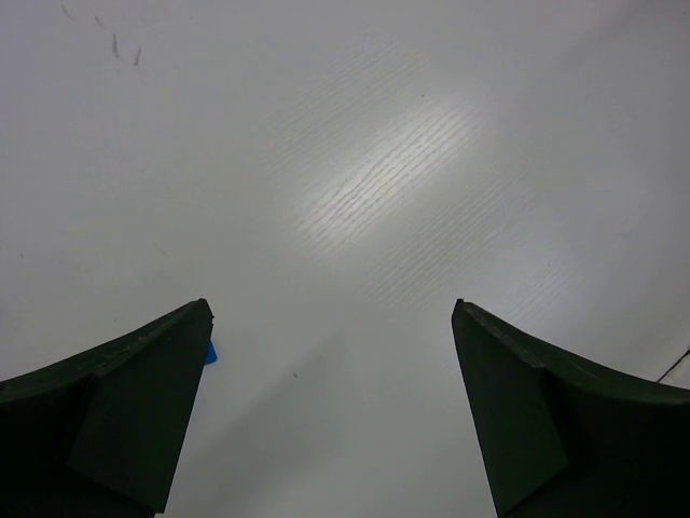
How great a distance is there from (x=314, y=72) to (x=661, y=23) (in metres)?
0.326

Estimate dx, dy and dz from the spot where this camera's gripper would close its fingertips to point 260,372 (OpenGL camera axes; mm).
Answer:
(-58, -65, -161)

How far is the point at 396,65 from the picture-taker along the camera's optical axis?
1.114ft

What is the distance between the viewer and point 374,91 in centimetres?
33.6

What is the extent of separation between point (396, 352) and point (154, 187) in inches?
8.56

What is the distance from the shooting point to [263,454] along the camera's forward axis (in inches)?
12.10

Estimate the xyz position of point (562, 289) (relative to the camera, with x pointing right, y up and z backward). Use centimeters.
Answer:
(17.9, -2.5, -35.3)

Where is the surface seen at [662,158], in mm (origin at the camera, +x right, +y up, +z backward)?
(282, 91, -376)

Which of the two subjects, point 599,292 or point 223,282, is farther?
point 599,292

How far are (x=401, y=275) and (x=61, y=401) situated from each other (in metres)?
0.274

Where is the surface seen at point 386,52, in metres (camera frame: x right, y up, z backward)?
(0.030, 0.167, -0.339)

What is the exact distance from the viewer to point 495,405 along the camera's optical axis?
109 millimetres

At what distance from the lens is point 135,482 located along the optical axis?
98mm

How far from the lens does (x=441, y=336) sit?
333 millimetres

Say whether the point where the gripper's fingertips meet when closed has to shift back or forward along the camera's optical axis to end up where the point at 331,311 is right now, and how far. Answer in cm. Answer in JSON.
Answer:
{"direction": "forward", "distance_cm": 17.1}

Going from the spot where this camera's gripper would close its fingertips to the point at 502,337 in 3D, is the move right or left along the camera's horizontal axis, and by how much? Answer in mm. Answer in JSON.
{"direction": "right", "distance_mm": 45}

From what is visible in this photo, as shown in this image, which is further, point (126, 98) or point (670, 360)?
point (670, 360)

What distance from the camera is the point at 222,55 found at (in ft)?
1.041

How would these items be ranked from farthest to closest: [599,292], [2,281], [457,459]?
[599,292] → [457,459] → [2,281]

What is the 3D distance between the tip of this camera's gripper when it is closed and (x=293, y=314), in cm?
17.2

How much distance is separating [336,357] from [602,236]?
0.250 m

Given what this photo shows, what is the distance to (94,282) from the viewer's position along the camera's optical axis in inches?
11.59

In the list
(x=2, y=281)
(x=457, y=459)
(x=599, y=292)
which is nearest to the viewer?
(x=2, y=281)

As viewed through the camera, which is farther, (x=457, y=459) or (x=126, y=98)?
(x=457, y=459)

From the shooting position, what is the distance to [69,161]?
29.6cm

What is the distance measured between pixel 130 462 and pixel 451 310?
27.4 centimetres

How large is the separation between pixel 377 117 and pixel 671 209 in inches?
10.91
